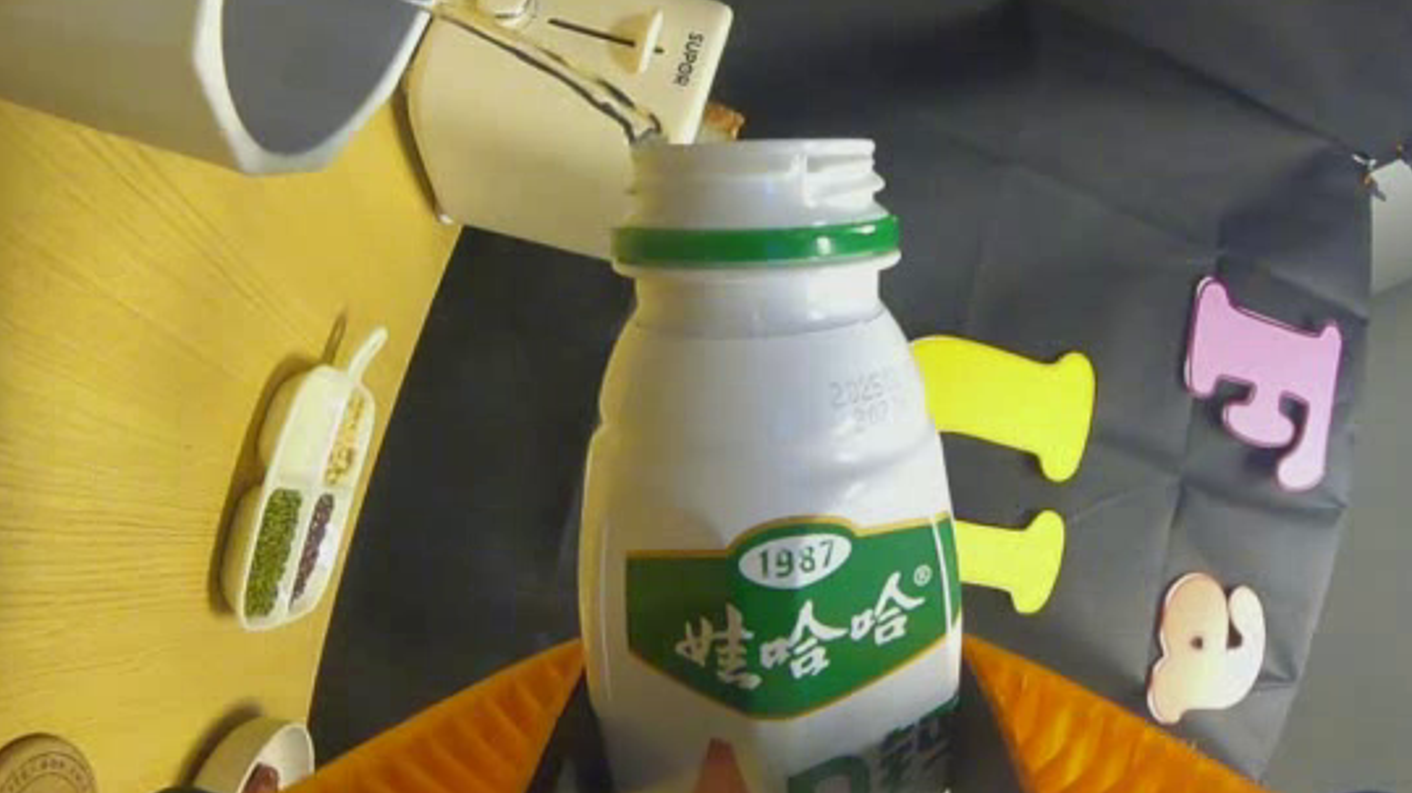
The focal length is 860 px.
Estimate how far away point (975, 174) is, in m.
1.144
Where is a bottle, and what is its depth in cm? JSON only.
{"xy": [774, 608], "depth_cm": 10.0}
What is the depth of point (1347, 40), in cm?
114.9
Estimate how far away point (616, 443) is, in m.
0.108
